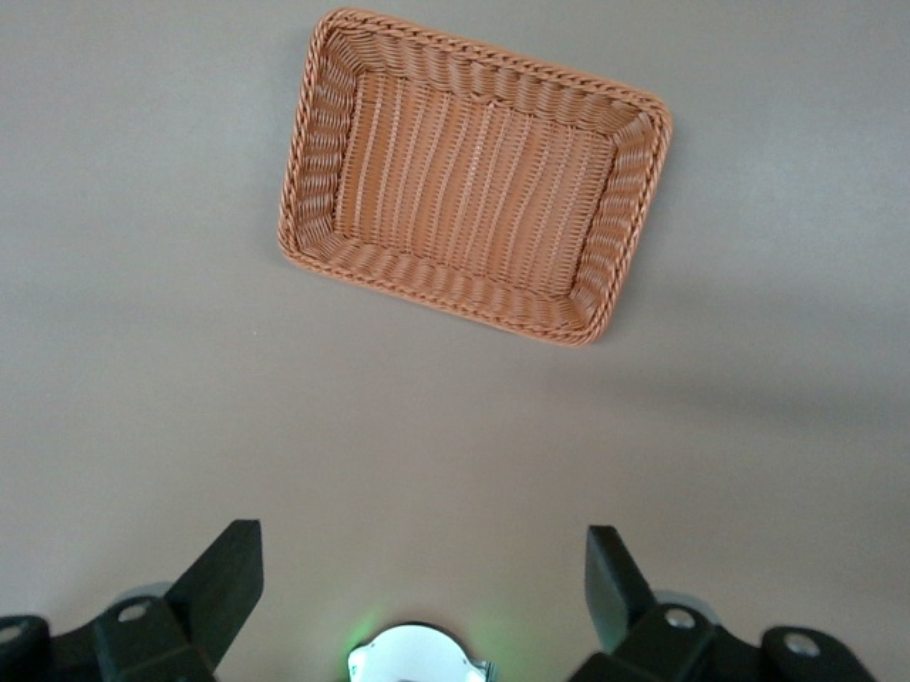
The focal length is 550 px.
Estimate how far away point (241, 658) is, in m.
0.771
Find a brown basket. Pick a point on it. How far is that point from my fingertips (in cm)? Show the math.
Where the fingertips would meet: at (424, 555), depth ≈ 16.4 cm
Brown basket: at (469, 178), depth ≈ 57.9 cm
Ahead = object depth - fingertip depth = 57.9 - 16.4 = 41.5 cm
Right of the fingertips ≈ 2.1 cm
Down from the fingertips ≈ -24.0 cm
Straight-line distance = √(ahead² + right² + down²) = √(41.5² + 2.1² + (-24.0)²) = 48.0 cm
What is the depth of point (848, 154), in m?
0.543
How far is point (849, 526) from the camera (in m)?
0.639
